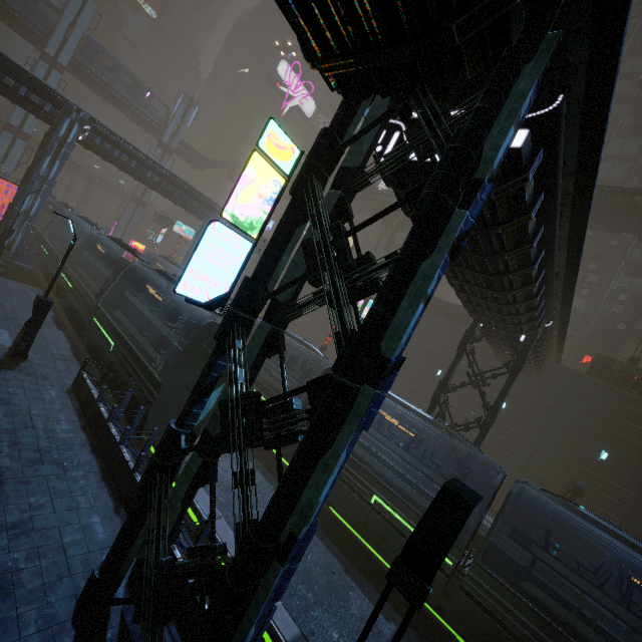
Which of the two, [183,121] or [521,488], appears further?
[183,121]

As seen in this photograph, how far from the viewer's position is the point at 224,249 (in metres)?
5.29

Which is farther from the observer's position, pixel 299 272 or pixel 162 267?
pixel 162 267

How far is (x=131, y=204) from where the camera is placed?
47.6 m

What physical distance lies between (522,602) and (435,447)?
5.16 m

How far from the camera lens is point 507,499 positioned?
34.4 ft

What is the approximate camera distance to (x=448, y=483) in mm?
3590

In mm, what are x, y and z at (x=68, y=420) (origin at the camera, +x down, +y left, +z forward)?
(3207, 8105, 10312)

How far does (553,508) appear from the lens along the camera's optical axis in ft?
74.6

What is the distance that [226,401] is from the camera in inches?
207

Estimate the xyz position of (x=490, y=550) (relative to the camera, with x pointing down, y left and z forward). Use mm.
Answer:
(8658, -6385, 12125)

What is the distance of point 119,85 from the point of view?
42781 millimetres

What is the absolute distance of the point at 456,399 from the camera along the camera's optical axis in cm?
2814

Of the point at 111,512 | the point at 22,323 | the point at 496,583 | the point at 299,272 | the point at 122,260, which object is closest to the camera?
the point at 299,272

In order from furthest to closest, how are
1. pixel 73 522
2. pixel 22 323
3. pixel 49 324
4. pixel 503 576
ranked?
pixel 49 324 > pixel 22 323 > pixel 503 576 > pixel 73 522

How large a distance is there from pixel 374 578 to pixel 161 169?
33.7 meters

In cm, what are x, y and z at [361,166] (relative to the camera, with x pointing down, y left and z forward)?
(-315, -83, 653)

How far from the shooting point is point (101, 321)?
15172 mm

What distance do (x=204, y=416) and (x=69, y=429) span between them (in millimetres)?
7010

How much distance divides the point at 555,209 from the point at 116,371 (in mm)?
15611

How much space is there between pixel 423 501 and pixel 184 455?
31.4ft

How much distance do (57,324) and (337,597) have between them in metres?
18.1

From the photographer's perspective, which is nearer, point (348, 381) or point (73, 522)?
point (348, 381)
